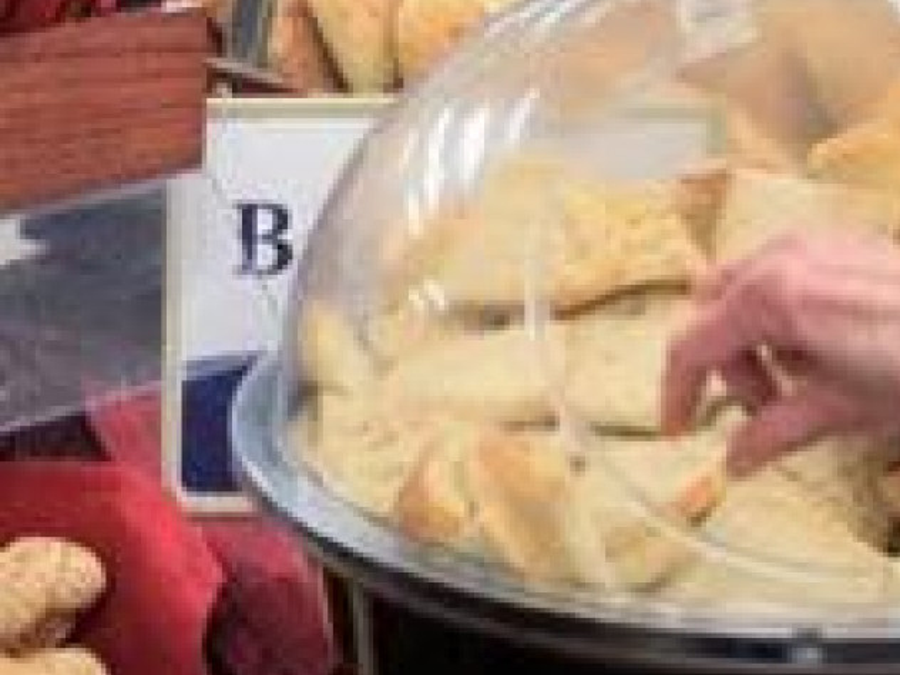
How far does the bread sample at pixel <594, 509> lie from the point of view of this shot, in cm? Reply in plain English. The z-distance from the camera to the bread sample at pixel <594, 509> is 160.1 centimeters.
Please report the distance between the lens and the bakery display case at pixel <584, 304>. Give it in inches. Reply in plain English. The range from the camera to the bakery display case at pixel <584, 304> is 67.4 inches.
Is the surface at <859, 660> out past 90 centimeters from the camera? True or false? True
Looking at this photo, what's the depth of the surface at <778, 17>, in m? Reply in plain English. The estimated depth of the surface at <778, 17> from the camera is 1.862 meters.
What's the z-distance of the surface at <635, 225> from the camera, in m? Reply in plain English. The surface at <635, 225> appears at a camera distance of 1.734 meters.
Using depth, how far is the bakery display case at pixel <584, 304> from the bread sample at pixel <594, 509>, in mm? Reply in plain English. Measured point to point, the bakery display case at pixel <584, 304> and the bread sample at pixel <594, 509> are 139 millimeters apart.
